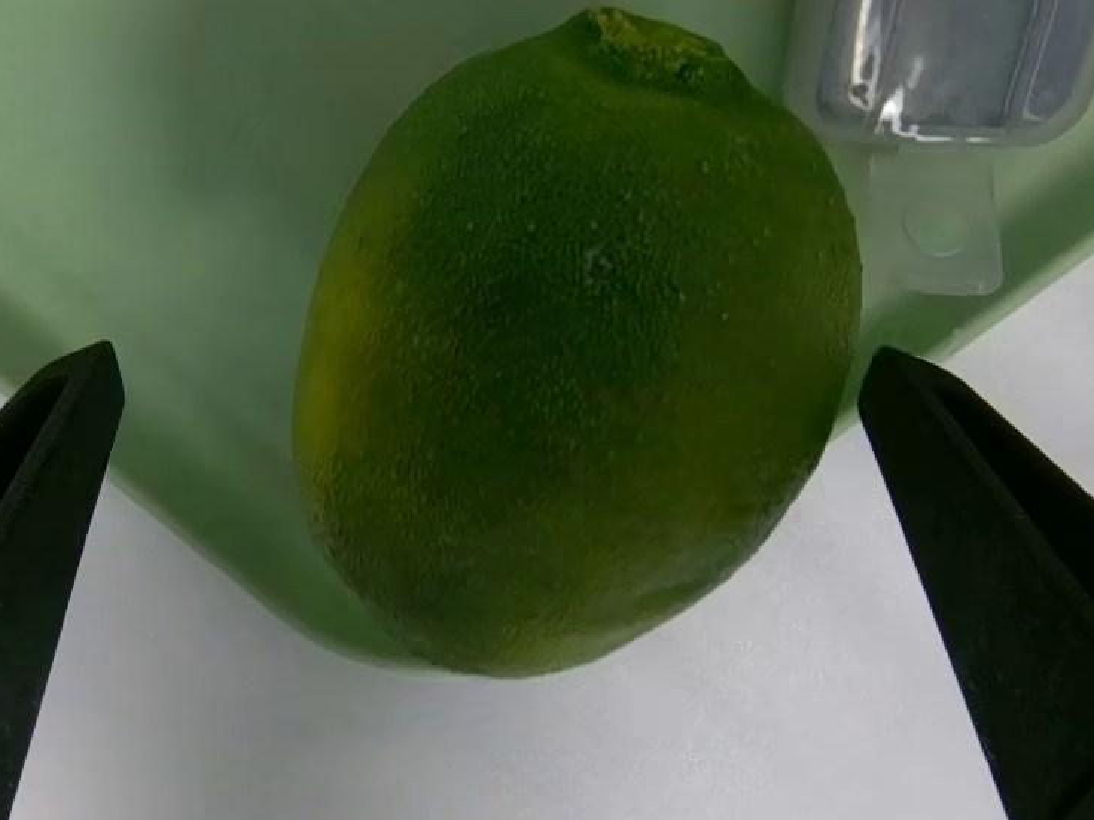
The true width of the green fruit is 7.3 centimeters.
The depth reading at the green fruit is 9.3 centimeters.
